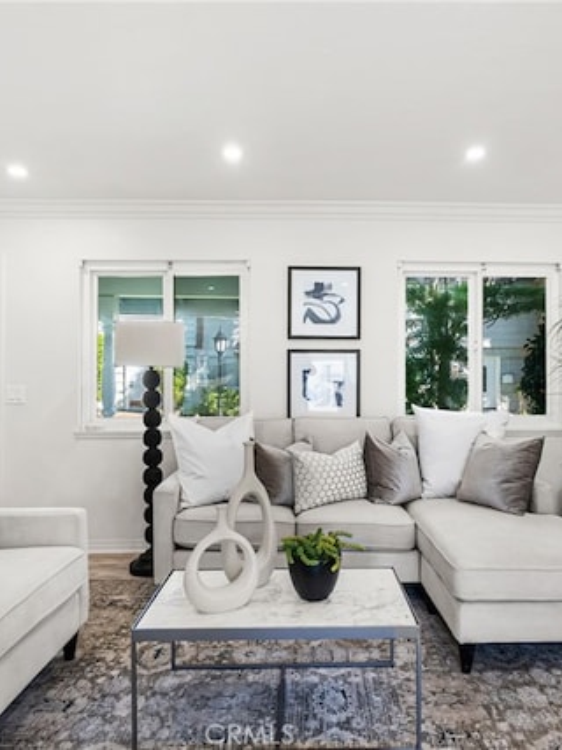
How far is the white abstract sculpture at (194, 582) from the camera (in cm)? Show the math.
Edge pixels: (223, 510), (223, 613)
Actual size: about 35.1 cm
Apparent size = 613 - 510 = 103 px
Focal length: about 560 px
Distance from the camera = focal length * actual size / apparent size = 560 * 35.1 / 103 = 190.8 cm
